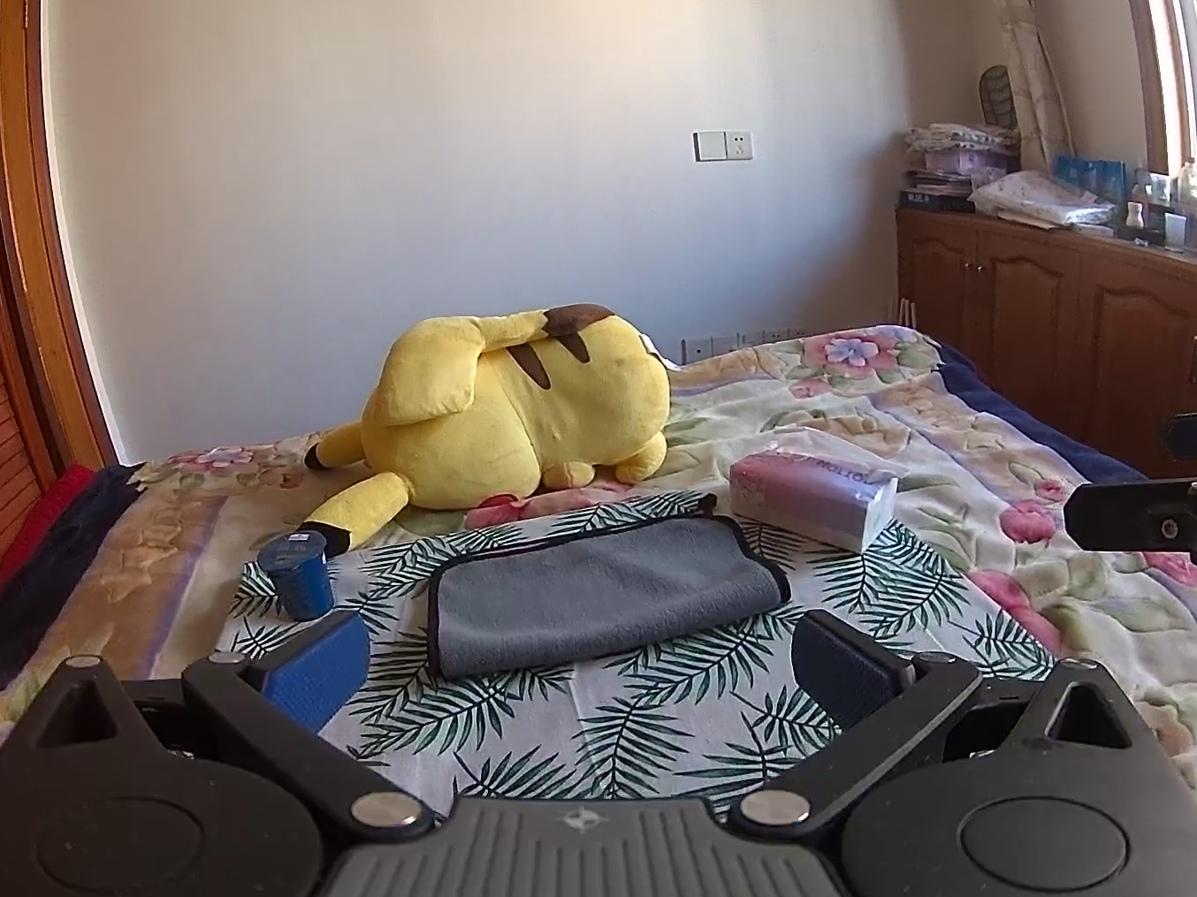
[request] Does a 20 cm opening suffice to grasp the pink tissue pack across its width? Yes or no?
[reply] yes
[request] How far is the pink tissue pack located at (x=810, y=502) to the grey towel located at (x=606, y=590)?
[reply] Straight line: 21.2 cm.
[request] Compute the norm of the vector from the yellow plush toy located at (x=509, y=418) to the small blue cup located at (x=301, y=573).
[reply] About 31.8 cm, straight-line.
[request] In this image, which is closer: the grey towel or the yellow plush toy?
[reply] That would be the grey towel.
